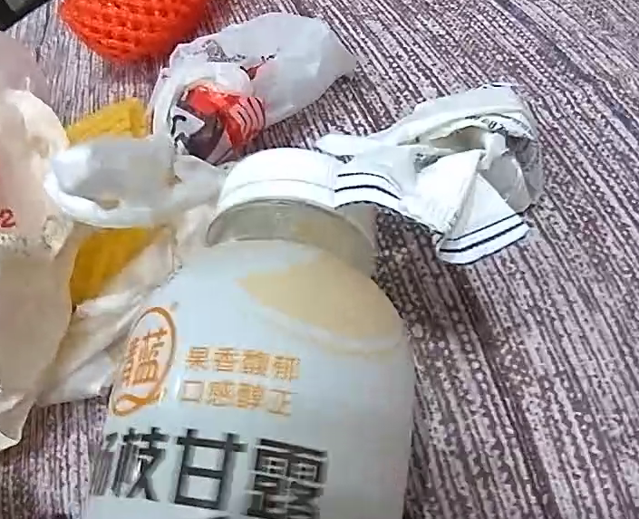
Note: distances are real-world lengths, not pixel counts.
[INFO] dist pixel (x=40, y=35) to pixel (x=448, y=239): 38 cm.
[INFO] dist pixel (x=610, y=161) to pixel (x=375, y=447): 13 cm.
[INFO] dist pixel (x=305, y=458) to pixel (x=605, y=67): 19 cm.
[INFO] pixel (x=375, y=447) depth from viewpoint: 9 cm.
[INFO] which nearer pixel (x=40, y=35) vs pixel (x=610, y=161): Pixel (x=610, y=161).
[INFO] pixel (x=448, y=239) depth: 13 cm.
